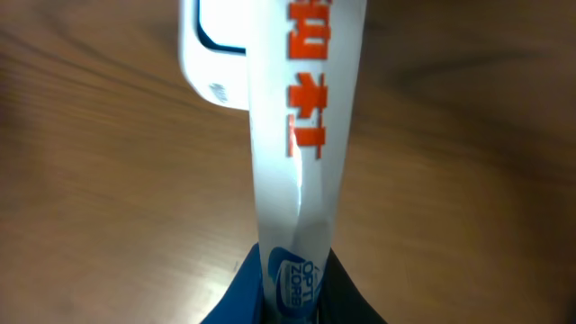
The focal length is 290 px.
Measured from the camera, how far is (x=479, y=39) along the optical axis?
0.22 meters

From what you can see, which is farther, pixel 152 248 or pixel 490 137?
pixel 152 248

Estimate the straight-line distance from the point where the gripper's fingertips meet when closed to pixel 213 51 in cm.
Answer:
12.8

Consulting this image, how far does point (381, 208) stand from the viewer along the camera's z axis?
8.69 inches

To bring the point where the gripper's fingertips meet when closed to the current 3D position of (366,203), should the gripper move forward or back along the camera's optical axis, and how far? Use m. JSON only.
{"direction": "forward", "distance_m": 0.127}

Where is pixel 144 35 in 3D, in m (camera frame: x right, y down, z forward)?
(-0.116, -0.103, 0.239)

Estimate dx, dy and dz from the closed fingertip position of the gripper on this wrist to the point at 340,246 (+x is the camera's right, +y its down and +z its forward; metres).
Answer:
(0.042, 0.030, 0.128)

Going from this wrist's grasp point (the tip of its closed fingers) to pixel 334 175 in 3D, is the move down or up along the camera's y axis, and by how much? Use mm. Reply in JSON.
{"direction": "up", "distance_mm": 32}

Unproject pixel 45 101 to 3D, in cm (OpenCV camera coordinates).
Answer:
(-20.4, -5.1, 24.6)

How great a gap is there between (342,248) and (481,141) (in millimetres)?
131

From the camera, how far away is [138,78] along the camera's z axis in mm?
239

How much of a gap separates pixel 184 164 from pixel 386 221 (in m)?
0.16

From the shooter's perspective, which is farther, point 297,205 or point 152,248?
point 152,248

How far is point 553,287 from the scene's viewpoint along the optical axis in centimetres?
20.9

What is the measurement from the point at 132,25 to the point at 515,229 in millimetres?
338

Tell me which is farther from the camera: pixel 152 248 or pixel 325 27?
pixel 152 248

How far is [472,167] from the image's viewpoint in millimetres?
215

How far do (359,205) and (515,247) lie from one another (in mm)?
117

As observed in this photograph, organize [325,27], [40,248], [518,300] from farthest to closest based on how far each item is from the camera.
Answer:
[40,248]
[518,300]
[325,27]

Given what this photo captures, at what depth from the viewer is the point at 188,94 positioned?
0.23 metres

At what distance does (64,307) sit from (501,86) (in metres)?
0.39

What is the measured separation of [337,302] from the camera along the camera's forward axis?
57 mm

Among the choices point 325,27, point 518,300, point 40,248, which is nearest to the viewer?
point 325,27

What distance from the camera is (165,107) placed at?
23.6cm

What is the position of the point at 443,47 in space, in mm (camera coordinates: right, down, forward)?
(119, -86, 218)

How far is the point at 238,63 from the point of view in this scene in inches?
6.57

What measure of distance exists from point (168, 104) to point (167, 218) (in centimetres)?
9.2
